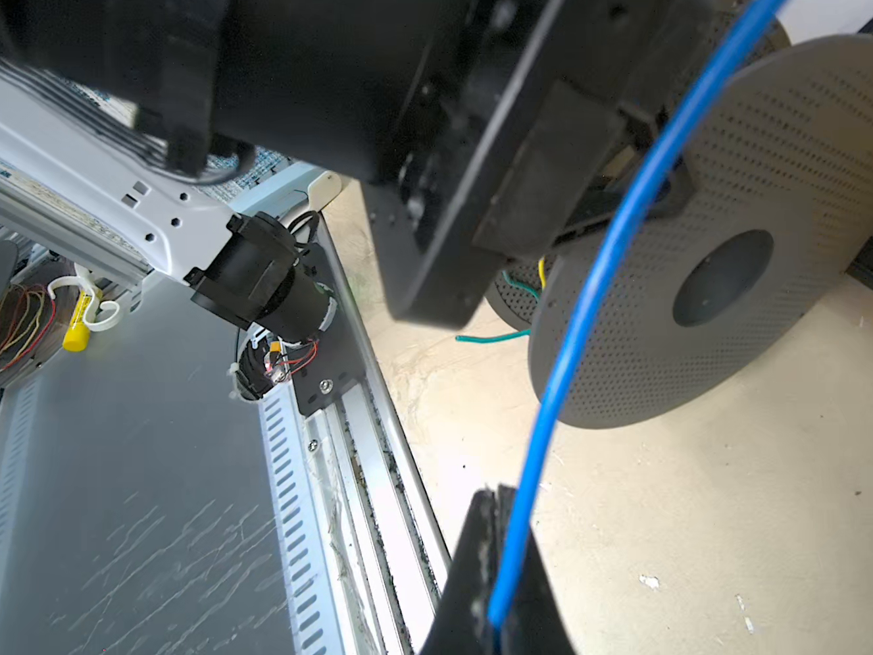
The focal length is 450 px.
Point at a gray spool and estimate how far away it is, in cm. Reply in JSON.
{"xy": [798, 152], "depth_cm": 16.1}
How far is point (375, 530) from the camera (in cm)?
35.1
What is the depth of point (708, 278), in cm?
19.4
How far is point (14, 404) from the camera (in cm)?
62.7
